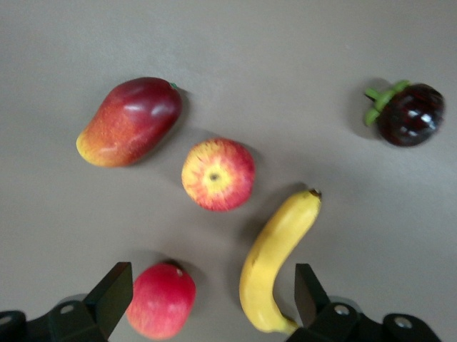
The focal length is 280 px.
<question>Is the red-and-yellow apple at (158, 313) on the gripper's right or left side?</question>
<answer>left</answer>
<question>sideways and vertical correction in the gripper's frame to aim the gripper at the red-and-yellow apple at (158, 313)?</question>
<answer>6.6 cm left, 9.5 cm down</answer>
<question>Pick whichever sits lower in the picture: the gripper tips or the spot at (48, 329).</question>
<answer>the spot at (48, 329)</answer>
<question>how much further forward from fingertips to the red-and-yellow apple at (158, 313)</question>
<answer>11.7 cm</answer>
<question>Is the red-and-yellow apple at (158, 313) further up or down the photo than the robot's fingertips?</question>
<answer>down</answer>
